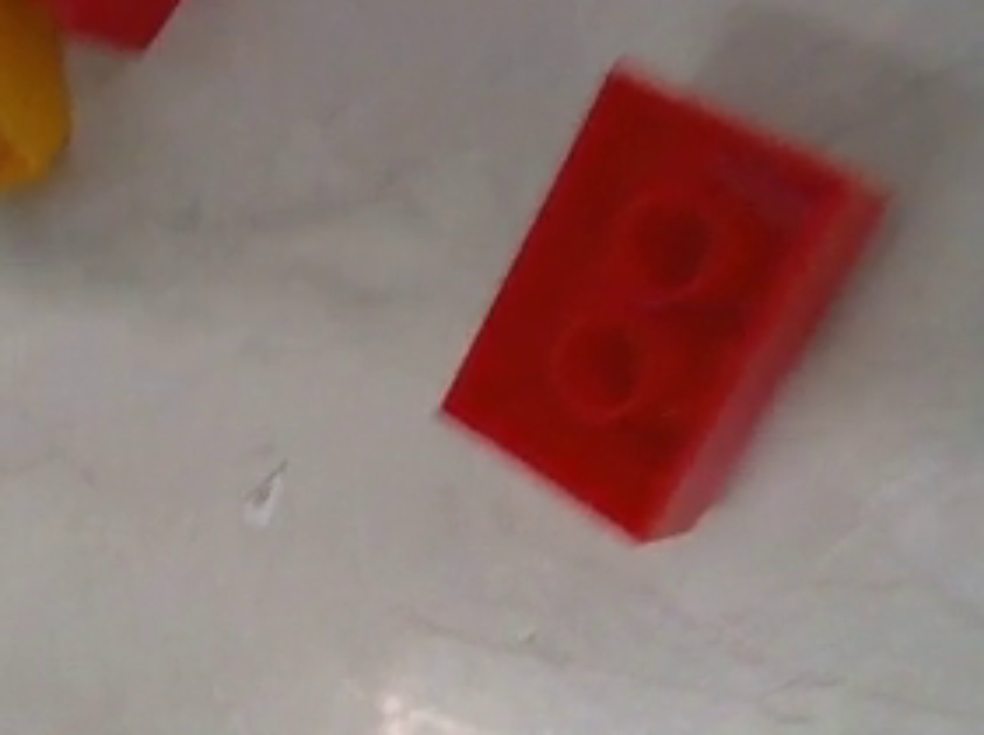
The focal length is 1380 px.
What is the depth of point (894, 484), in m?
0.168
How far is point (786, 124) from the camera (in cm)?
17.2
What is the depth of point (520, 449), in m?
0.171
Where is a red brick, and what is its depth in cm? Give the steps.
Position in the image: (660, 295)
Edges: (569, 496), (754, 126)
Span in the image = √((754 − 569)² + (496 − 126)²) = 414 px
Physical span ≈ 4.7 cm
Distance = focal length × physical span / span in the image = 1380 × 4.7 / 414 = 15.7 cm
